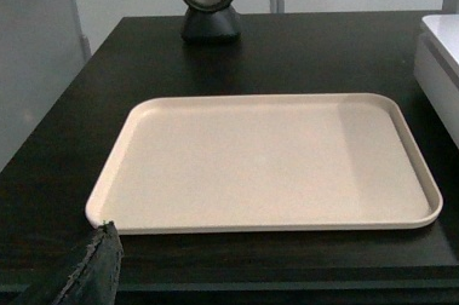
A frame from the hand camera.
Query: how much further does the gripper need to advance to be level with the beige tray
1: 0.165 meters 2: 1.219 meters 3: 0.625 meters 4: 0.321 meters
Result: 4
Query: do i go right to grab the beige tray?
1: No 2: Yes
Result: 1
